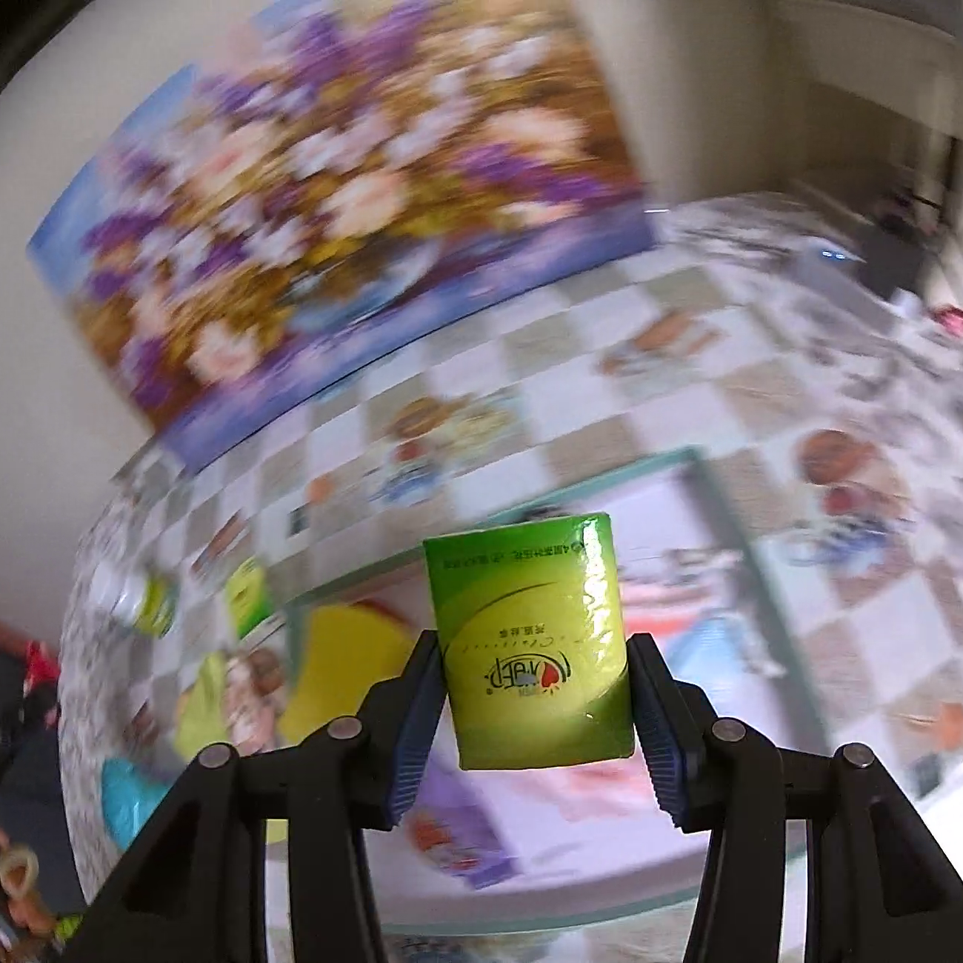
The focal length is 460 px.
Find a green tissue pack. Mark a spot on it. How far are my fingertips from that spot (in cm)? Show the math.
Where the fingertips would meet: at (534, 647), depth ≈ 12.9 cm
Green tissue pack: at (524, 600), depth ≈ 10.4 cm
Forward = object depth - fingertip depth = 10.4 - 12.9 = -2.5 cm
Right of the fingertips ≈ -0.2 cm
Down from the fingertips ≈ -1.8 cm
Total distance = sqrt(forward^2 + right^2 + down^2) = sqrt((-2.5)^2 + (-0.2)^2 + (-1.8)^2) = 3.1 cm
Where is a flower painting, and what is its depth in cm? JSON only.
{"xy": [360, 175], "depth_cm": 28.5}
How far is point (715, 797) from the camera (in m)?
0.063
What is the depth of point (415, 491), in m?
0.332
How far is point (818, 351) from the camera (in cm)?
28.5
